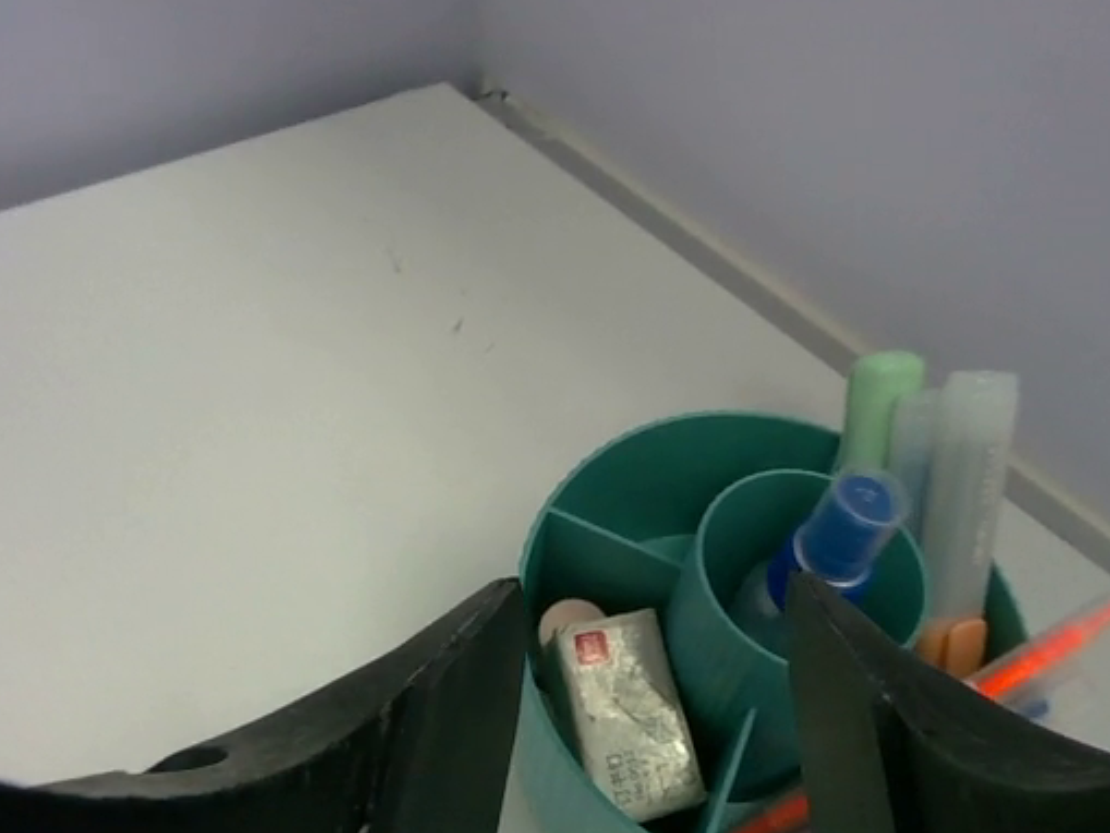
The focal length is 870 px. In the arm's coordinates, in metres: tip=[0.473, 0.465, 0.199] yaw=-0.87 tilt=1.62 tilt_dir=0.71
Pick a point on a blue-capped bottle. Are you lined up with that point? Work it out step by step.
Blue-capped bottle: pixel (838, 544)
Spot straight below the gripper: (587, 800)
Error right in the picture ≈ 0.048 m
Error up in the picture ≈ 0.040 m
Picture right, in the arm's axes = (cos(yaw), sin(yaw)) = (cos(-0.87), sin(-0.87)) = (0.645, -0.764)
Picture up, in the arm's axes = (-sin(yaw), cos(yaw)) = (0.764, 0.645)
Move = error right × picture right + error up × picture up = 0.048 × (0.645, -0.764) + 0.040 × (0.764, 0.645) = (0.062, -0.011) m
New position = tip + move = (0.473, 0.465) + (0.062, -0.011) = (0.535, 0.454) m
Distance to move = √(0.062² + (-0.011)²) = 0.063 m
Lined up (within 0.02 m)? 0.063 ≥ 0.02, so no
